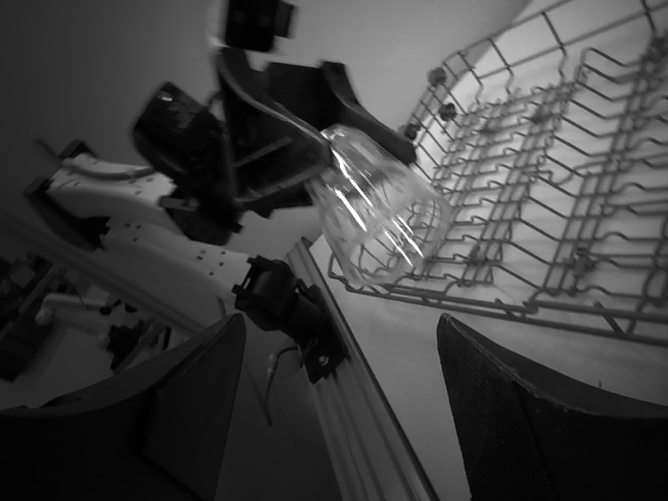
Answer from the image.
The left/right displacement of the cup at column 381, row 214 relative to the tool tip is 20 mm to the right.
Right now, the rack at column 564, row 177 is 410 mm from the gripper tips.
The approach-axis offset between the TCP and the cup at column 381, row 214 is 57 mm.
